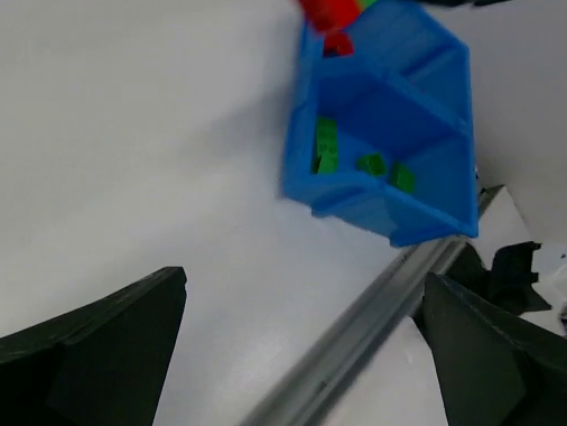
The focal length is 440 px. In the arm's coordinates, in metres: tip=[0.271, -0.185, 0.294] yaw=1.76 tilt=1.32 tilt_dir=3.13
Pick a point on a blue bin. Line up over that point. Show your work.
Blue bin: at (398, 95)
Spot straight below the gripper: (105, 347)
Offset right in the image ≈ 0.250 m
Offset up in the image ≈ 0.299 m
Image right, in the arm's axes = (cos(yaw), sin(yaw)) = (cos(1.76), sin(1.76)) = (-0.188, 0.982)
Image up, in the arm's axes = (-sin(yaw), cos(yaw)) = (-0.982, -0.188)
Move = offset right × image right + offset up × image up = 0.250 × (-0.188, 0.982) + 0.299 × (-0.982, -0.188) = (-0.341, 0.189) m
Target = tip + move = (0.271, -0.185) + (-0.341, 0.189) = (-0.070, 0.004) m
Length of the move = √((-0.341)² + 0.189²) = 0.390 m
Lined up before moving (within 0.02 m)? 0.390 ≥ 0.02, so no
